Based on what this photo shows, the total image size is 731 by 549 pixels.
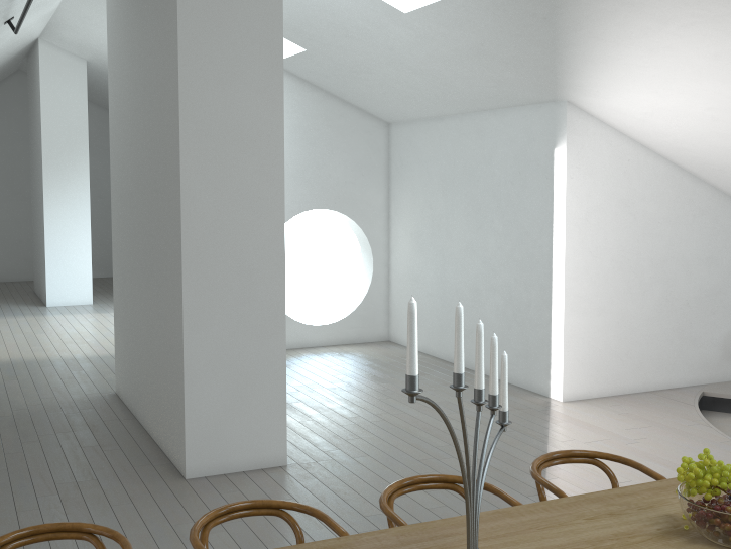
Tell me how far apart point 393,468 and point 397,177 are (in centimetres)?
510

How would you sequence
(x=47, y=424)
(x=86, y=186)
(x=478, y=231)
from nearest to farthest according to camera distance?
(x=47, y=424)
(x=478, y=231)
(x=86, y=186)

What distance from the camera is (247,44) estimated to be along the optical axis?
5.73 m

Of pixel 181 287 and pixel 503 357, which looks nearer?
pixel 503 357

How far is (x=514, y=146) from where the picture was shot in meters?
8.36

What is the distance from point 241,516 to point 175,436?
281 centimetres

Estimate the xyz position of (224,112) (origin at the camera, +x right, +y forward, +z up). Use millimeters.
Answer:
(-909, 5706, 1042)

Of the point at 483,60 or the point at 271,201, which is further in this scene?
the point at 483,60

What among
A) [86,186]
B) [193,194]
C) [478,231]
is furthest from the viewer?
[86,186]

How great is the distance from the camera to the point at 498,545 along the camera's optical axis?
2.81 meters

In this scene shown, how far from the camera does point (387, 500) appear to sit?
3538mm

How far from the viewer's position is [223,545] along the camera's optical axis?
15.7 ft

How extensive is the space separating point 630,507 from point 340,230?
593 inches

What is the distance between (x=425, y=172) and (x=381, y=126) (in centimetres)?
106

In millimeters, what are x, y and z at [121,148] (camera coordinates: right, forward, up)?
(-2058, 7454, 1059)

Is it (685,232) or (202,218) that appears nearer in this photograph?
(202,218)

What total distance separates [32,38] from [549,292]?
29.6 feet

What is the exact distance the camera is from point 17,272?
17.5 meters

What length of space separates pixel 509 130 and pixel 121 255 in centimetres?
374

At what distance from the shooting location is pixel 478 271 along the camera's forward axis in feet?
29.6

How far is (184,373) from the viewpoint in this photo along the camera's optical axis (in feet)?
18.9

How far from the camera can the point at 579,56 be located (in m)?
6.64

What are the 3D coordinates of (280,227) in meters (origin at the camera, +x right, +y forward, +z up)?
(-0.57, 5.94, 0.31)
